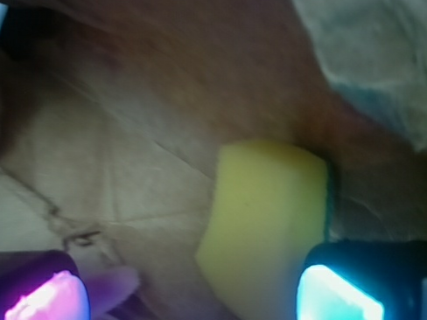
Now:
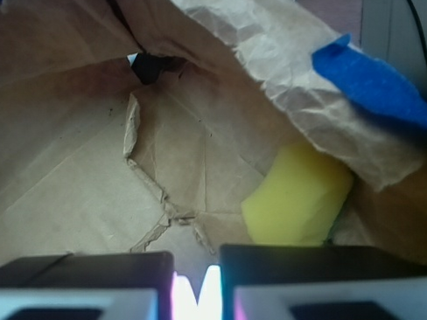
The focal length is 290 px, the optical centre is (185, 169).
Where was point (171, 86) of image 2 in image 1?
[50, 59]
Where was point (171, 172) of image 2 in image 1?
[61, 175]
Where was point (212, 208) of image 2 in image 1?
[124, 215]
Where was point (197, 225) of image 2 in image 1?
[104, 242]
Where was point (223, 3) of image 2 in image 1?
out of view
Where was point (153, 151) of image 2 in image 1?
[30, 149]
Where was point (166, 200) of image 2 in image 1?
[54, 215]
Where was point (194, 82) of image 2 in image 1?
[81, 51]
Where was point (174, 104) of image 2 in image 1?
[59, 84]
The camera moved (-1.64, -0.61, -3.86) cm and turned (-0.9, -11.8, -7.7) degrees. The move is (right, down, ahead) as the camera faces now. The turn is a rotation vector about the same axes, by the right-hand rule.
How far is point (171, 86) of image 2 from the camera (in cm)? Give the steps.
In image 1: (50, 59)
Lens distortion: small
Without the rotation = (50, 59) rotated by (0.9, 11.8, 7.7) degrees = (131, 49)
Shift in x = 131 − 171 = -40 px
Pixels from centre = 131 − 185 = -54 px
Depth = (focal length × move right − pixels from centre × move ahead) ÷ shift = (290 × (-1.64) − (-54) × (-3.86)) ÷ (-40) = (-475.6 − 208.44) ÷ (-40) = -684.04 ÷ (-40) = 17.1 cm
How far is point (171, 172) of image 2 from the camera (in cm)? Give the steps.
In image 1: (61, 175)
Lens distortion: small
Without the rotation = (61, 175) rotated by (0.9, 11.8, 7.7) degrees = (127, 158)
Shift in x = 127 − 171 = -44 px
Pixels from centre = 127 − 185 = -58 px
Depth = (focal length × move right − pixels from centre × move ahead) ÷ shift = (290 × (-1.64) − (-58) × (-3.86)) ÷ (-44) = (-475.6 − 223.88) ÷ (-44) = -699.48 ÷ (-44) = 15.9 cm
